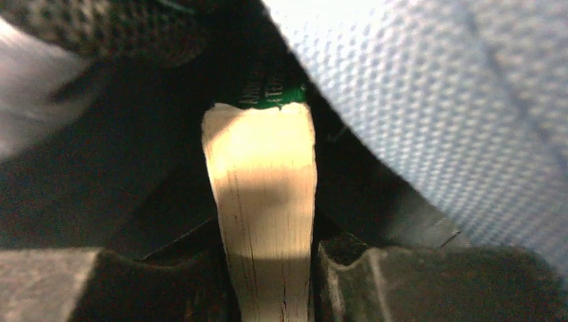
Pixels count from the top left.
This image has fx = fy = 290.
**Question:** Could you estimate how far the book located at (259, 137) is from the fingertips of the gripper?
**Answer:** ~8.4 cm

